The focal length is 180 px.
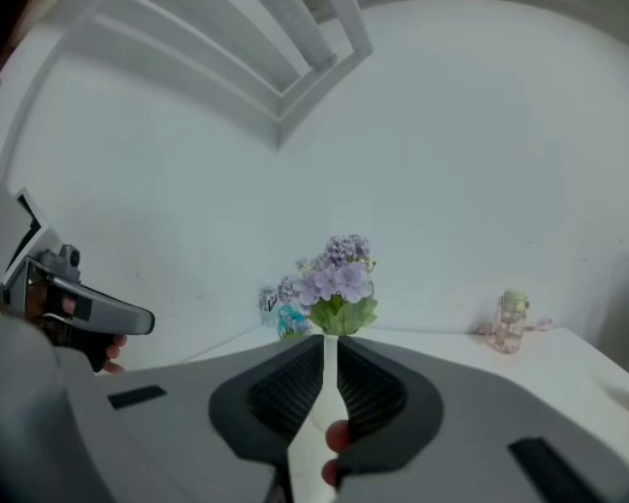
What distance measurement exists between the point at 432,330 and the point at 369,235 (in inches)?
16.50

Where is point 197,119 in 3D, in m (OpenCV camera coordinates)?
(-0.412, -0.446, 0.490)

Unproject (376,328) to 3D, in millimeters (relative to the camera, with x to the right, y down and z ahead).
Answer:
(233, 298, 640)

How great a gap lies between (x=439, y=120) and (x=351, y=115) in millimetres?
355

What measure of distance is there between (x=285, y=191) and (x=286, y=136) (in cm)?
29.2

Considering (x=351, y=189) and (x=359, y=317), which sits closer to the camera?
(x=359, y=317)

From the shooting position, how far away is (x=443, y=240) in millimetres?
511

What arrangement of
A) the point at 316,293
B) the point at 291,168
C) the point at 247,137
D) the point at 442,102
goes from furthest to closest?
1. the point at 291,168
2. the point at 247,137
3. the point at 442,102
4. the point at 316,293

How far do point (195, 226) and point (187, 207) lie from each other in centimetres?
6.3

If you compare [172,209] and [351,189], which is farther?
[351,189]

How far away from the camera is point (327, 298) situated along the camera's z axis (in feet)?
0.703

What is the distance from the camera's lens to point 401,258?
585mm

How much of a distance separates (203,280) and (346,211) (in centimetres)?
55.6

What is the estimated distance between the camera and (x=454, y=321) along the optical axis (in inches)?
19.53

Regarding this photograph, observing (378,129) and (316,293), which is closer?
(316,293)

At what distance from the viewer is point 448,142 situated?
47.1 cm

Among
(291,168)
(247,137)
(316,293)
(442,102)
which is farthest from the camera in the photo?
(291,168)

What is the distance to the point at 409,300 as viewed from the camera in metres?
0.575

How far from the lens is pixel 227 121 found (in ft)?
1.949

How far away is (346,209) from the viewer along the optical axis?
68.0 cm

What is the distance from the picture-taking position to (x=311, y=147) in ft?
2.448

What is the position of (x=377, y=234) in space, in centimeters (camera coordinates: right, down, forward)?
(22.6, -6.1, 62.4)

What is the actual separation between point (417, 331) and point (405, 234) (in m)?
0.358
